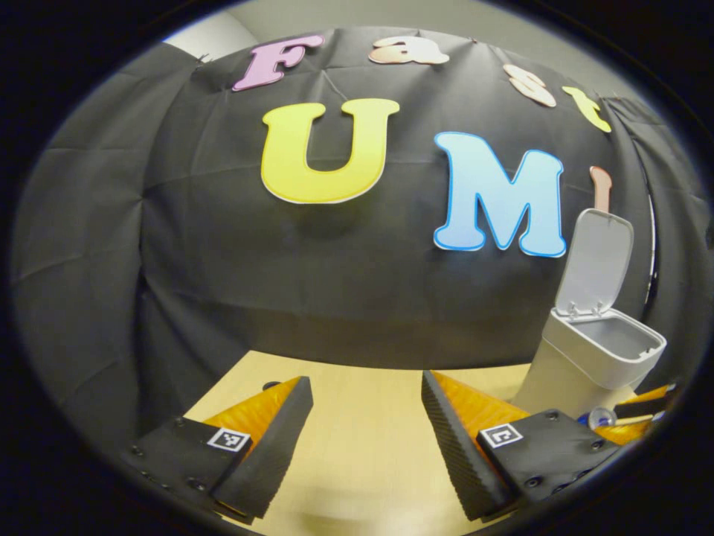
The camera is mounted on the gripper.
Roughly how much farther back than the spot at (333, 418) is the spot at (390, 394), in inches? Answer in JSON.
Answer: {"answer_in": 3.3}
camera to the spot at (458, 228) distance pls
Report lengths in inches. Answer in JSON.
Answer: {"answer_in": 19.3}
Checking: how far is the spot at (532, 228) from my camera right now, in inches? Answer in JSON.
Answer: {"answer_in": 17.8}
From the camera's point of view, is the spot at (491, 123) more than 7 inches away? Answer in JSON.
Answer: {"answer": true}
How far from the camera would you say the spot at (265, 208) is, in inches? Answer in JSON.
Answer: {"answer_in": 21.0}
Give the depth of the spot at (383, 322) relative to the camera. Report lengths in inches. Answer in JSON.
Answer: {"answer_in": 21.7}
